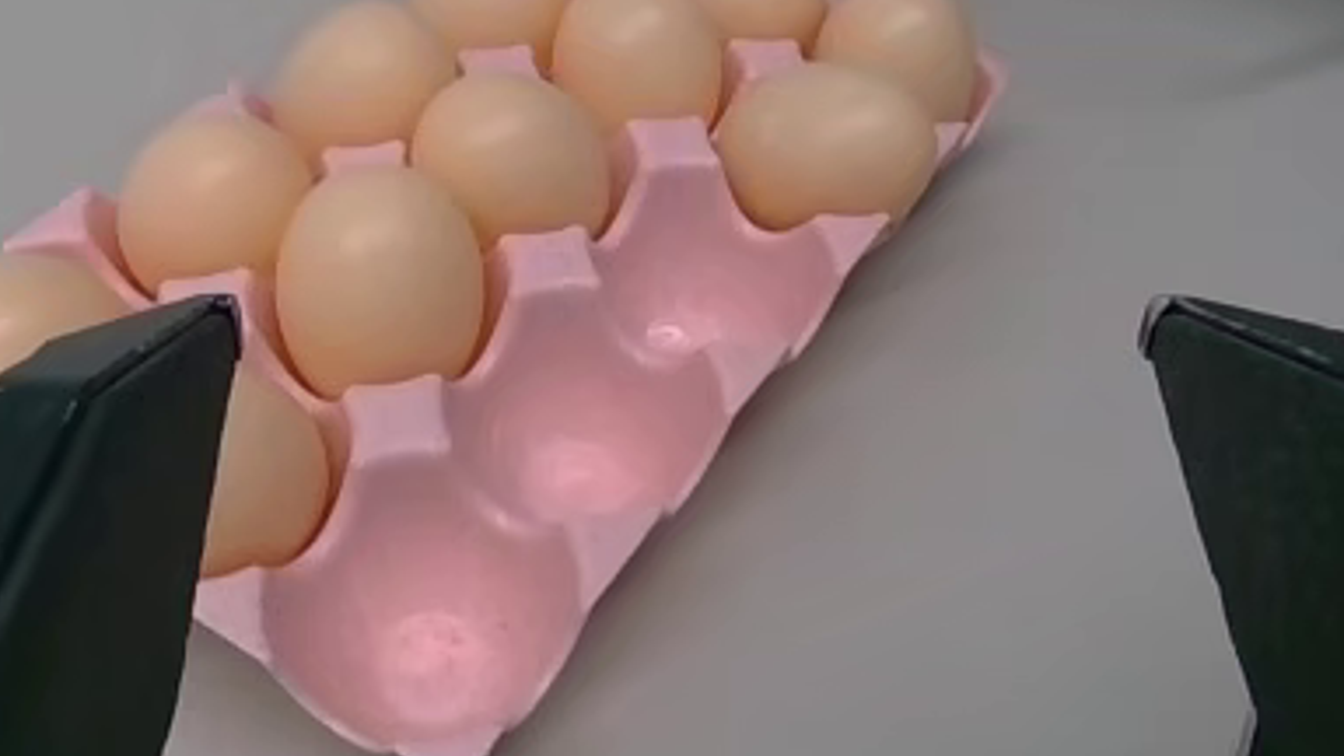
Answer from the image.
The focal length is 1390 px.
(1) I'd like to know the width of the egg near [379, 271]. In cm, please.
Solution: Something like 3.6cm.
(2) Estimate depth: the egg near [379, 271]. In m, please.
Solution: I'd estimate 0.239m.
